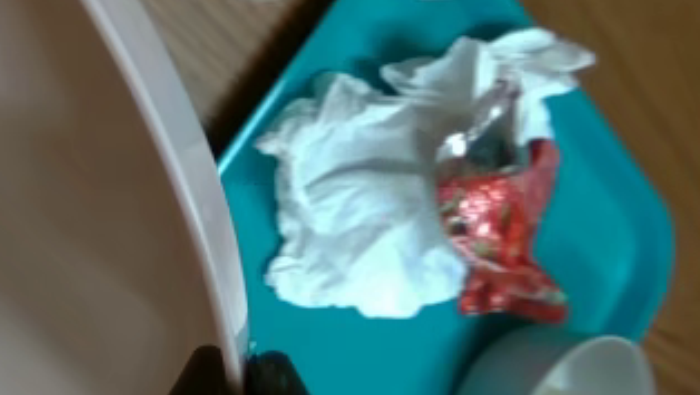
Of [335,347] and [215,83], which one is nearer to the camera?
[215,83]

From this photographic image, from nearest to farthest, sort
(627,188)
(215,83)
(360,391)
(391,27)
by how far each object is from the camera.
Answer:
1. (215,83)
2. (391,27)
3. (360,391)
4. (627,188)

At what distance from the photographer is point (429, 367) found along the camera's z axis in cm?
38.1

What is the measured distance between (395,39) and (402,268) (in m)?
0.102

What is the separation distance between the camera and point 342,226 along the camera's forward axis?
30.8cm

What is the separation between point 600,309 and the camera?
465 millimetres

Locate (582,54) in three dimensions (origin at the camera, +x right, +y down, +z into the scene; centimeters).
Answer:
(10.5, -6.6, 34.5)

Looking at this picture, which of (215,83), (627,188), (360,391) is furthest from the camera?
(627,188)

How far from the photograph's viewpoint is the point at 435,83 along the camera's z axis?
29.9 cm

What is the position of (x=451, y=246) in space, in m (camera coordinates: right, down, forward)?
(0.042, 0.020, 0.324)

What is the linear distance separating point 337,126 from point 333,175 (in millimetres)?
22

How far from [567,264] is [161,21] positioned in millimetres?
281

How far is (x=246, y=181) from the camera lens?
0.948 feet

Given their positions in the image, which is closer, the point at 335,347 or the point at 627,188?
the point at 335,347

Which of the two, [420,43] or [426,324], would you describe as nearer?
[420,43]

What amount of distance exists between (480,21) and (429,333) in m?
0.154

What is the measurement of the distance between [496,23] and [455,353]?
16.8cm

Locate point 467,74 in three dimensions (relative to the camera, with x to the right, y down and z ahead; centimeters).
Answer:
(4.5, -4.9, 29.3)

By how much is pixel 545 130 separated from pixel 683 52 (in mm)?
168

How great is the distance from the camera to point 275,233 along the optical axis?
0.302 meters

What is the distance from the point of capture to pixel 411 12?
0.323m

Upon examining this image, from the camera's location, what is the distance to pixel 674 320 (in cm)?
52.9

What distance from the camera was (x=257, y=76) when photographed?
0.284 meters
